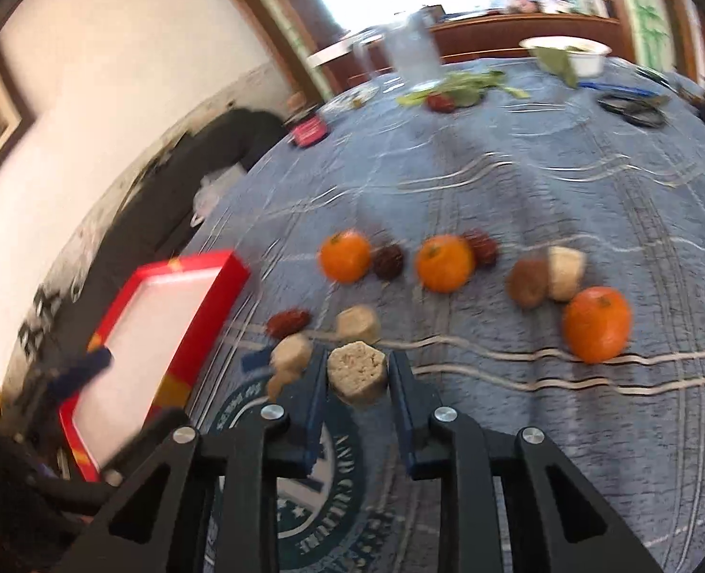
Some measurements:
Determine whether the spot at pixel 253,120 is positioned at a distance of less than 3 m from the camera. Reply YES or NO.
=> YES.
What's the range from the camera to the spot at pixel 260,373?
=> 0.183 m.
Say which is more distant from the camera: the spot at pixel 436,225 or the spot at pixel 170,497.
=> The spot at pixel 436,225.
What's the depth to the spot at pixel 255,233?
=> 0.315 m.
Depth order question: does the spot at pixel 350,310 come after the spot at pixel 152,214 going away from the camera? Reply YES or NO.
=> NO.
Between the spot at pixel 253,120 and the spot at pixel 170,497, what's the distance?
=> 1.442 m.
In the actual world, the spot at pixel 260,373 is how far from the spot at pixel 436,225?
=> 0.158 m.
